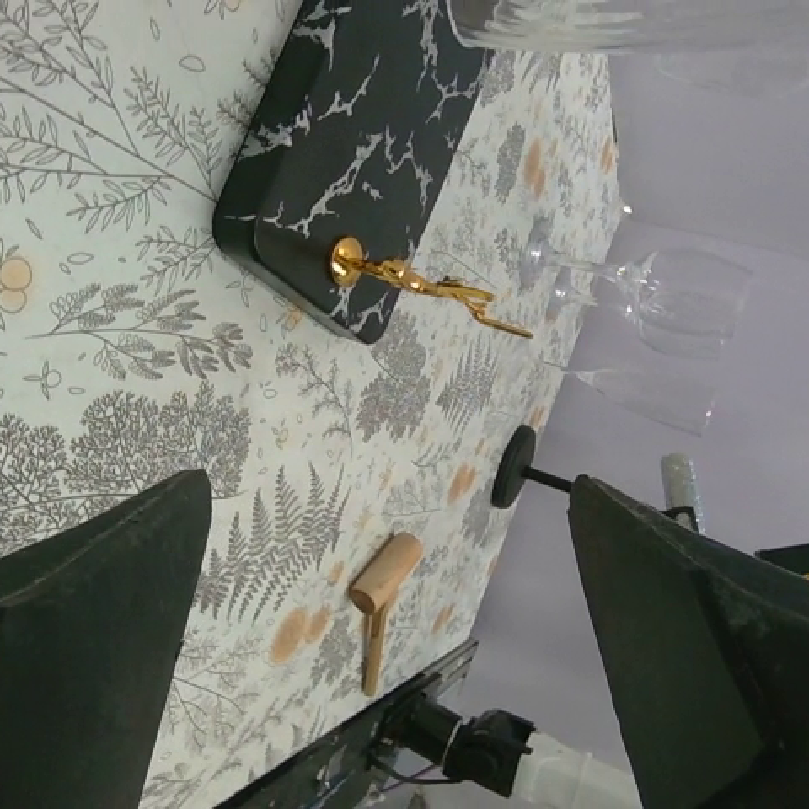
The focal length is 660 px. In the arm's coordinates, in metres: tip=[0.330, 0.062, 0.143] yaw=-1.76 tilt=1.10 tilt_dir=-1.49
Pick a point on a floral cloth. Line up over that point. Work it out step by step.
Floral cloth: pixel (69, 346)
Where the gripper would land: (18, 352)
Gap right in the image: about 0.017 m
Gap up in the image: about -0.007 m
Image right, in the arm's axes = (cos(yaw), sin(yaw)) = (cos(-1.76), sin(-1.76)) = (-0.188, -0.982)
Image up, in the arm's axes = (-sin(yaw), cos(yaw)) = (0.982, -0.188)
Move = gap right * image right + gap up * image up = 0.017 * (-0.188, -0.982) + (-0.007) * (0.982, -0.188) = (-0.010, -0.015) m
Target = tip + move = (0.330, 0.062) + (-0.010, -0.015) = (0.320, 0.047) m
Length of the move = sqrt((-0.010)^2 + (-0.015)^2) = 0.018 m
Already lined up (within 0.02 m)? 0.018 < 0.02, so yes
